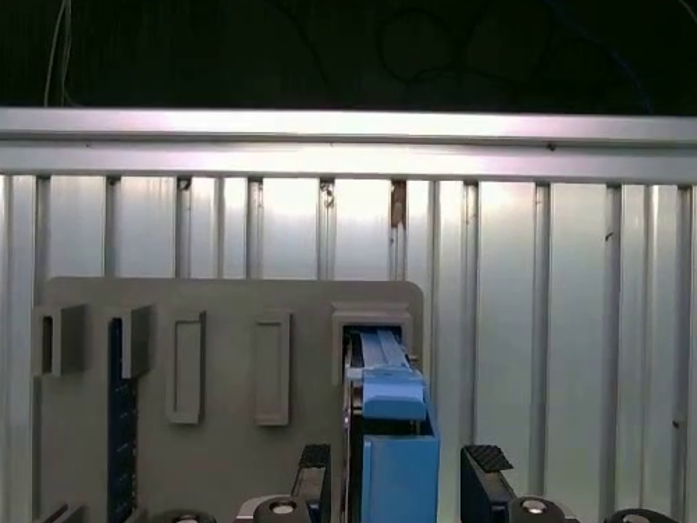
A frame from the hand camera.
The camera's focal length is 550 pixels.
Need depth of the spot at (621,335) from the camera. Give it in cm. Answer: 30.4 cm
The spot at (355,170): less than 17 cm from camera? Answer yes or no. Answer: no
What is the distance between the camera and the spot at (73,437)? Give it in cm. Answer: 30.4 cm
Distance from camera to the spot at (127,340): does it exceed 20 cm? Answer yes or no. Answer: yes
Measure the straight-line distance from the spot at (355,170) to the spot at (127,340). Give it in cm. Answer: 14.9 cm
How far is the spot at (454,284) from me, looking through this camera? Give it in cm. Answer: 30.6 cm
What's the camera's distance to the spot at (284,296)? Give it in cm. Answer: 29.8 cm
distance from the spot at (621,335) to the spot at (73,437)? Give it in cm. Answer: 30.8 cm
